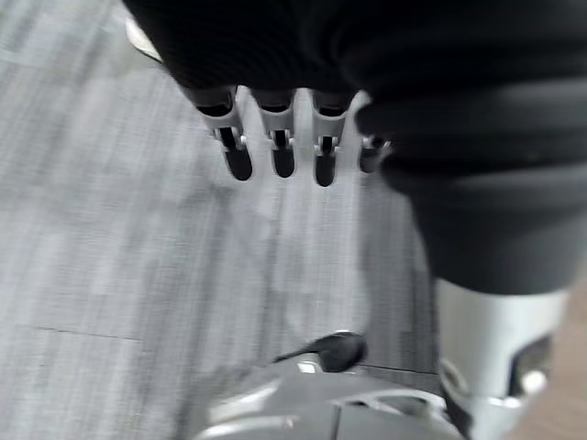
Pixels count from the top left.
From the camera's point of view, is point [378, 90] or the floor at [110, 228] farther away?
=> Depth comparison of the floor at [110, 228] and point [378, 90]: the farther is the floor at [110, 228].
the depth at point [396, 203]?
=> Seen from the camera, point [396, 203] lies at a depth of 60.2 centimeters.
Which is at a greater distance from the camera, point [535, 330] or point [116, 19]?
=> Depth comparison of point [535, 330] and point [116, 19]: the farther is point [116, 19].
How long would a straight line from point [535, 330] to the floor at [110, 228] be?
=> Point [535, 330] and the floor at [110, 228] sit about 63.6 centimeters from each other.
